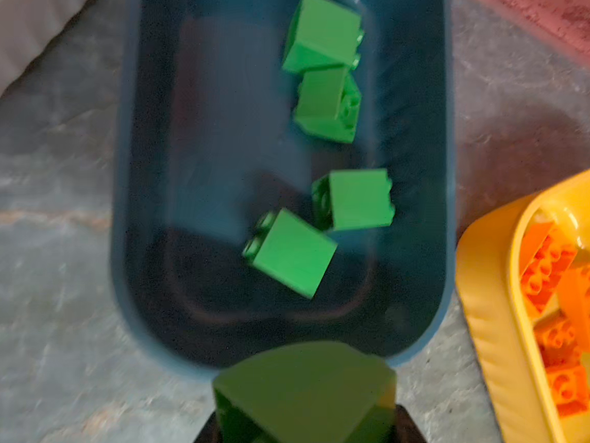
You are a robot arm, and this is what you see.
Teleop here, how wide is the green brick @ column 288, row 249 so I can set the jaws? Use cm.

4.5 cm

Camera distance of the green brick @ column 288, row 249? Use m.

0.190 m

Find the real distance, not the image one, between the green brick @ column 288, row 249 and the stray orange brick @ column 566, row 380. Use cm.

23.3 cm

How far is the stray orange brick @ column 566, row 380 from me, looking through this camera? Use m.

0.257 m

